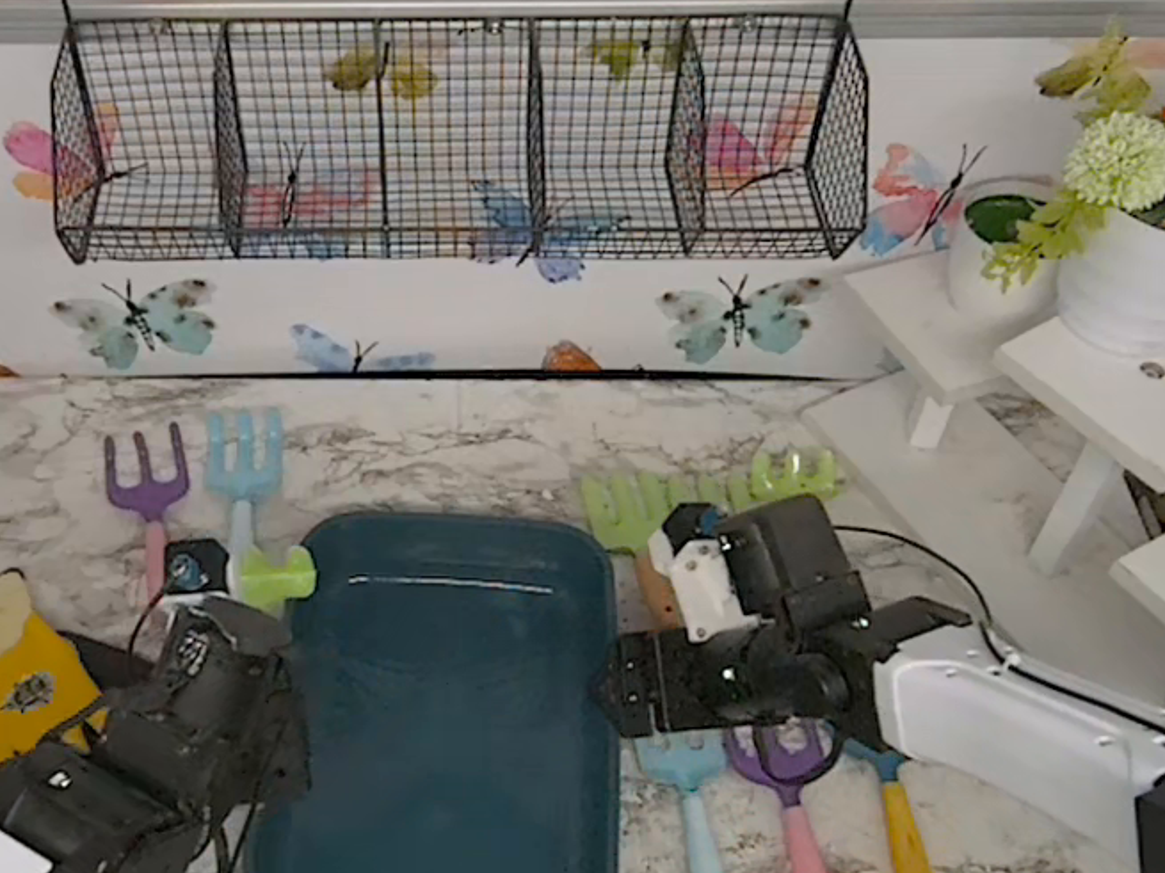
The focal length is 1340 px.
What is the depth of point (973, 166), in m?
1.096
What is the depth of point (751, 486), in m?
1.166
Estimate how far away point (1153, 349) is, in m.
0.945
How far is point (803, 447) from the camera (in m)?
1.203
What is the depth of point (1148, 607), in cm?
90.9
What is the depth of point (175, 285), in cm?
120.7
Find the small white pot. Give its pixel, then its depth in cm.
(995, 201), 106.3 cm
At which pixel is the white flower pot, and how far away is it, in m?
(1151, 287), 0.890 m
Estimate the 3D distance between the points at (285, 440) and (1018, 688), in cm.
73.7
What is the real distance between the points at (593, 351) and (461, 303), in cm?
14.7
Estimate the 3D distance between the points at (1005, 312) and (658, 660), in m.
0.432
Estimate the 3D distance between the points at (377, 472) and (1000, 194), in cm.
55.5
